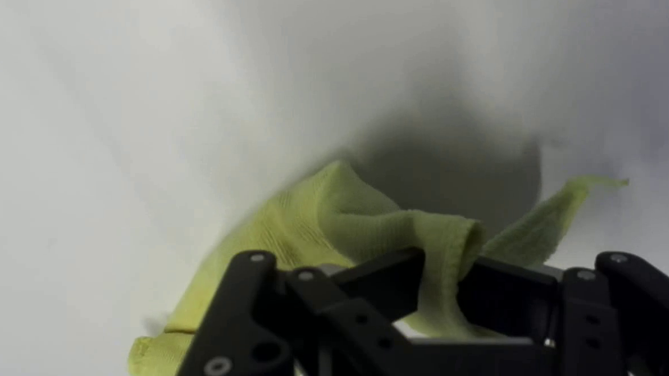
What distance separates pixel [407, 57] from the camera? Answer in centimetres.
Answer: 19.6
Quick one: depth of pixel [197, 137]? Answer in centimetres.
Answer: 23.6
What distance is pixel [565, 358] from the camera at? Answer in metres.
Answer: 0.078
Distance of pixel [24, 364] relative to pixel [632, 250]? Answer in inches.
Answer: 17.7
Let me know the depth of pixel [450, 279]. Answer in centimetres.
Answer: 13.2
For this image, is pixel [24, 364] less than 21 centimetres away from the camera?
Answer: No.
